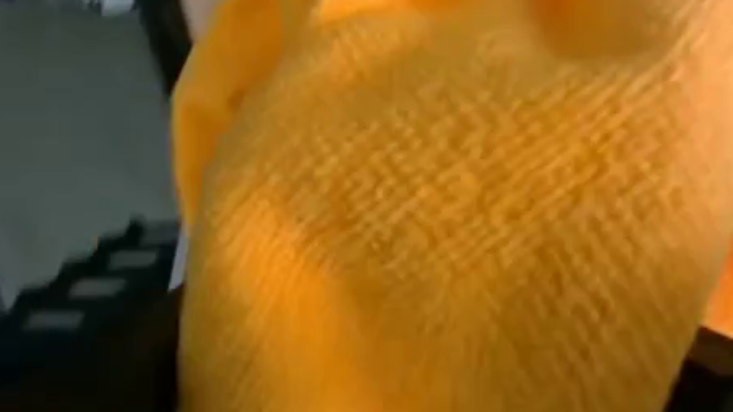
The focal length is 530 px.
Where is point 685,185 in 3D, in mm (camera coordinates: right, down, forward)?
(39, -3, 66)

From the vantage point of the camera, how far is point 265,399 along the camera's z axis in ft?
0.223

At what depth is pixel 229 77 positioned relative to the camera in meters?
0.143

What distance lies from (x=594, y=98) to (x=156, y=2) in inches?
8.06

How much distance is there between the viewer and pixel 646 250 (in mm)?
66

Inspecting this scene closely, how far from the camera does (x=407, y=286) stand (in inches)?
2.73

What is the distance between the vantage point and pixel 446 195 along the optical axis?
67mm

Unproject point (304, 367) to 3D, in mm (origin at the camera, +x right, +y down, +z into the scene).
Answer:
(-8, 21, 70)

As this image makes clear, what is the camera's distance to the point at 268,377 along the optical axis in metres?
0.068

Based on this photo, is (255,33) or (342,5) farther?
(255,33)

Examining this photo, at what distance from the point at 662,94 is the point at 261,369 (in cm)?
6.1

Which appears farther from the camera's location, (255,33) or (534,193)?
(255,33)

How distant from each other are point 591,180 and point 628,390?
2.7 centimetres

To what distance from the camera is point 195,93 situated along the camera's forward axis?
0.145 metres

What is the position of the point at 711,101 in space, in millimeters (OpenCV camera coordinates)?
(42, -13, 66)

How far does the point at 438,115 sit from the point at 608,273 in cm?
2.8

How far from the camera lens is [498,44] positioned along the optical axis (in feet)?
0.232

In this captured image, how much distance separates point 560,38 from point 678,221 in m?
0.029

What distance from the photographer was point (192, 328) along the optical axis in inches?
2.79
